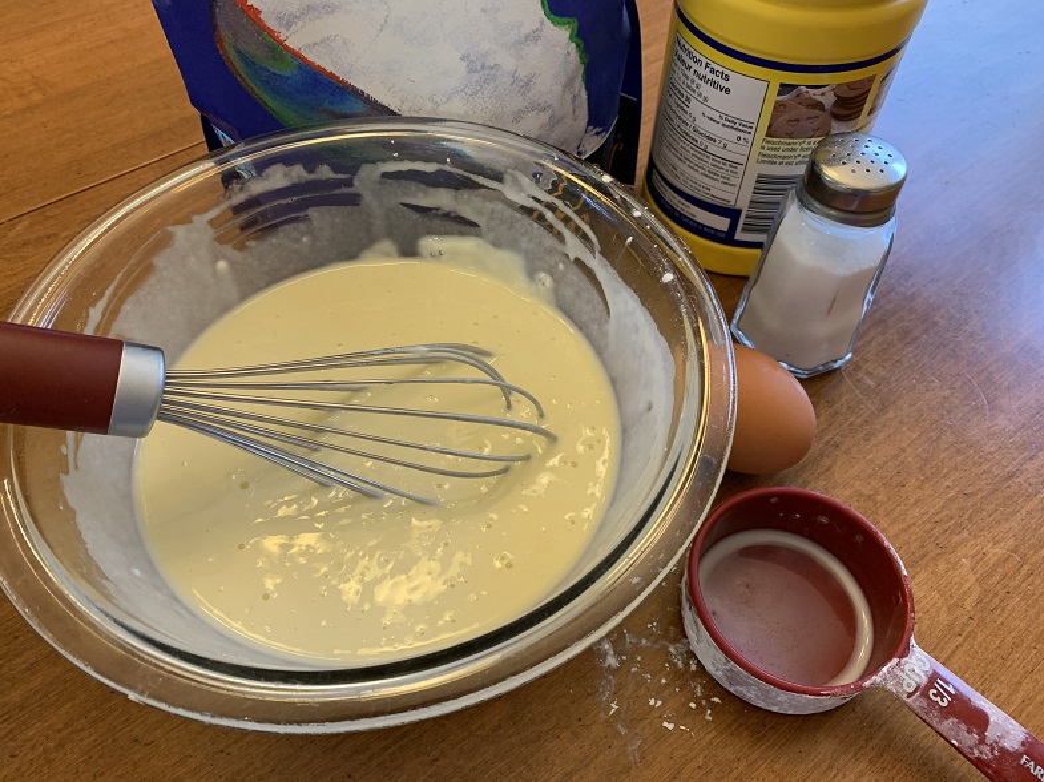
**How far does the glass salt shaker at <825, 256> sit from the brown egg at <769, 415>, in mm? Just the number.**
66

**From this vantage point, how far off is the measuring cup rim at <734, 652>, in mm? Just the number.**
414

**Give the depth of point <16, 382> relative to the camera. [mm] Just the number.**
371

**For the log: distance between the salt shaker metal lid at <853, 178> and the measuring cup rim at <734, 652>, in mm? Just the number.**
163

